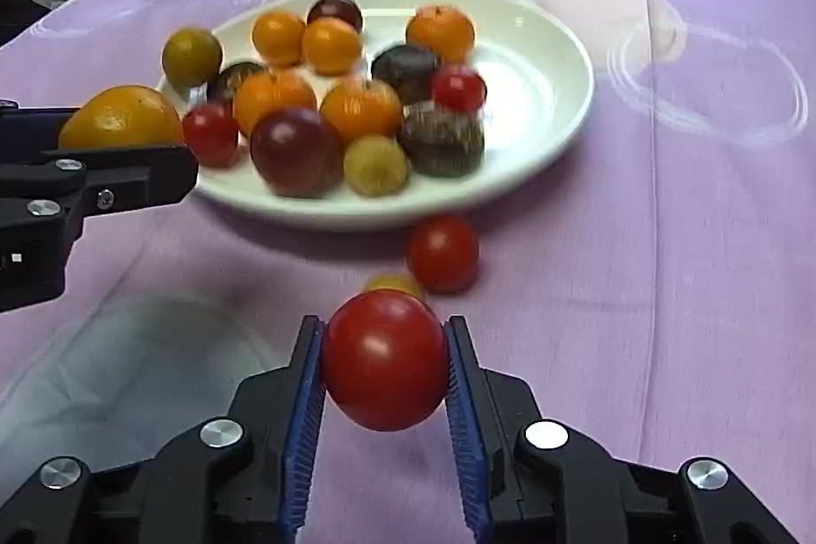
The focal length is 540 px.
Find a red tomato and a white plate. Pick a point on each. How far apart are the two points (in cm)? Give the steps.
Red tomato: at (384, 364), depth ≈ 10.3 cm
White plate: at (535, 67), depth ≈ 32.7 cm
Difference in the image plane ≈ 15.0 cm
Depth difference = 32.7 - 10.3 = 22.4 cm
Straight-line distance = sqrt(difference in the image plane^2 + depth difference^2) = sqrt(15.0^2 + 22.4^2) = 27.0 cm
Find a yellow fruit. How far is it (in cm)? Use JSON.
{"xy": [126, 115], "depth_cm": 14.9}
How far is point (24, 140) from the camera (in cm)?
14.8
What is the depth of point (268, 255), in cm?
24.6
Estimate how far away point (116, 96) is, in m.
0.152
